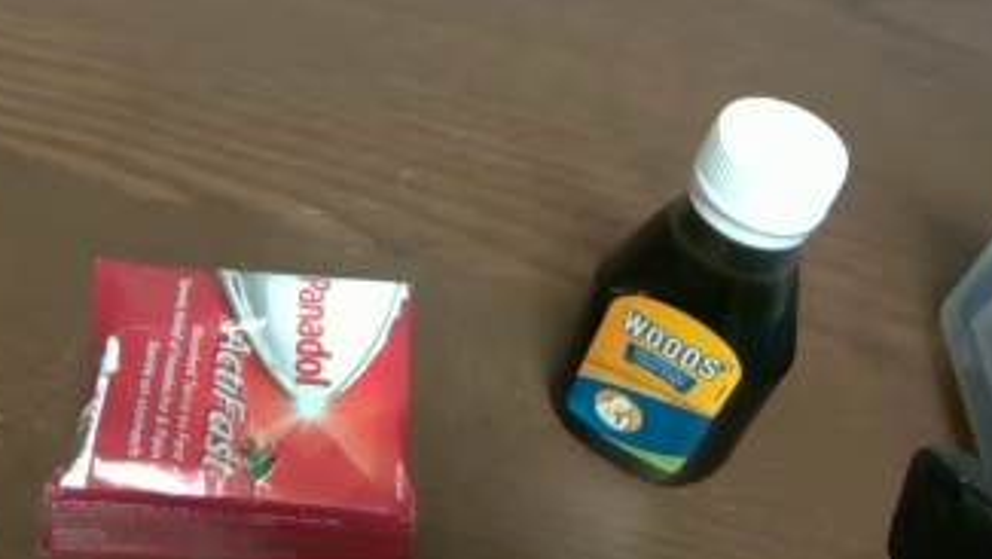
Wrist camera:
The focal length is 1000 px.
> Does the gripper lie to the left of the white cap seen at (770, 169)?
Yep.
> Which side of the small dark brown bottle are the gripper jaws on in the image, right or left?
left
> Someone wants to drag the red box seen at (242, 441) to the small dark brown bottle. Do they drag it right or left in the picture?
right
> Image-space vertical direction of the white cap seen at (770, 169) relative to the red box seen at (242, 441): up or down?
up
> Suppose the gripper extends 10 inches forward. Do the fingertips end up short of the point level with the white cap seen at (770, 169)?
Nope.
